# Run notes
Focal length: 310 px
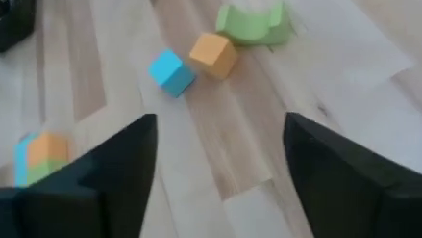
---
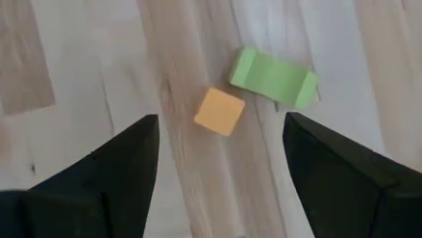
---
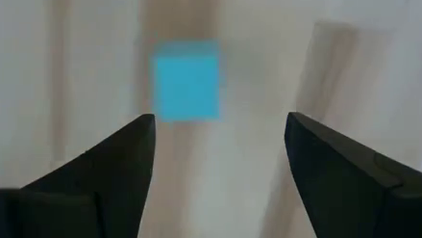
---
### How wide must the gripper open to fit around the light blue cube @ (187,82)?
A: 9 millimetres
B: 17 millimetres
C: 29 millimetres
C: 29 millimetres

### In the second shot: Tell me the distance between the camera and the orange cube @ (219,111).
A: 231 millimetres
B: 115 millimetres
A: 231 millimetres

